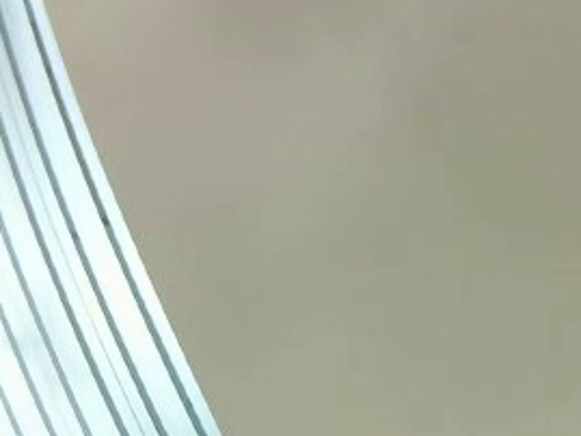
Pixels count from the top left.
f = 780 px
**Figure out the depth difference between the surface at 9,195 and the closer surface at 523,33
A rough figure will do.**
0.17 metres

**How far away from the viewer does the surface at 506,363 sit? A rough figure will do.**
0.47 metres

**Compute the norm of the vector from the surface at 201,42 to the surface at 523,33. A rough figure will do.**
0.21 metres

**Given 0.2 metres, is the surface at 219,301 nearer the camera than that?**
no

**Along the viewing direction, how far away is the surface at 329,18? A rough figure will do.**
0.51 metres

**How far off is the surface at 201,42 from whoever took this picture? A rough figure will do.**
0.52 metres

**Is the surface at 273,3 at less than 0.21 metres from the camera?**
no

